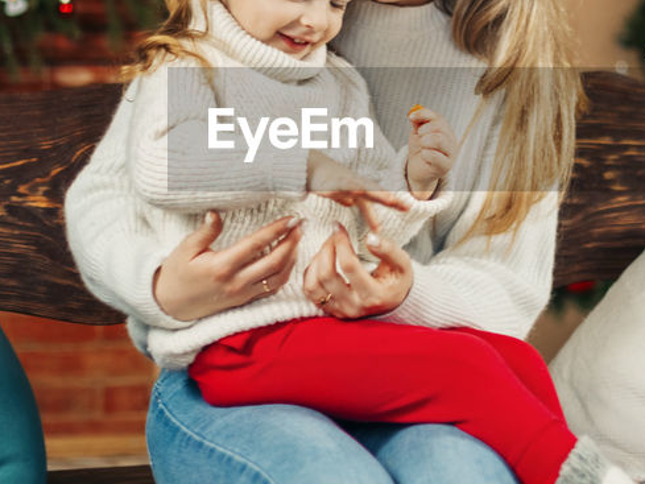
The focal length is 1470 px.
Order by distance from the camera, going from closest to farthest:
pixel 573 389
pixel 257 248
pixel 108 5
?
pixel 257 248 → pixel 573 389 → pixel 108 5

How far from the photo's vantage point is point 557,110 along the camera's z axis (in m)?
1.71

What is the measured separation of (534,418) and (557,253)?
1.59 feet

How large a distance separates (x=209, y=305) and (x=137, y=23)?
65.2 inches

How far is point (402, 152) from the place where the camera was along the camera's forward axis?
163 cm

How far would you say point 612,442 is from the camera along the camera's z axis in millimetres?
1645

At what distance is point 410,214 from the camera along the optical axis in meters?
1.53

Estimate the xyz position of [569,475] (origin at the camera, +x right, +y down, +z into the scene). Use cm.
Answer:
(24, 22, 142)

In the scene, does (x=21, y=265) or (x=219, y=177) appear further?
(x=21, y=265)

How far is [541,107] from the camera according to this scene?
1693 millimetres

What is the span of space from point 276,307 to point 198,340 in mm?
84

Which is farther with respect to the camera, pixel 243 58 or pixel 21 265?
pixel 21 265

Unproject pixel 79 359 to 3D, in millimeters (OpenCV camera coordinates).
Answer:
(-511, 245, 3183)

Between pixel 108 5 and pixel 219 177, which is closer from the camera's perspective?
pixel 219 177

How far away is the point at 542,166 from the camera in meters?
1.68

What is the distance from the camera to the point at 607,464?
144 cm

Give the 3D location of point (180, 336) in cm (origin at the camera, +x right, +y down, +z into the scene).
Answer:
(-14, 9, 150)

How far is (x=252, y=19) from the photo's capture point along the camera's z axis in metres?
1.51

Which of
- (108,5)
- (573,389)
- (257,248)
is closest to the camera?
(257,248)

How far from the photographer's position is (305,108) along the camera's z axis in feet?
5.06

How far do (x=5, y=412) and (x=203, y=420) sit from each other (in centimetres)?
19

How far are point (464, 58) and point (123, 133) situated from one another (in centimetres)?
42

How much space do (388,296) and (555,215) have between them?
0.30 m
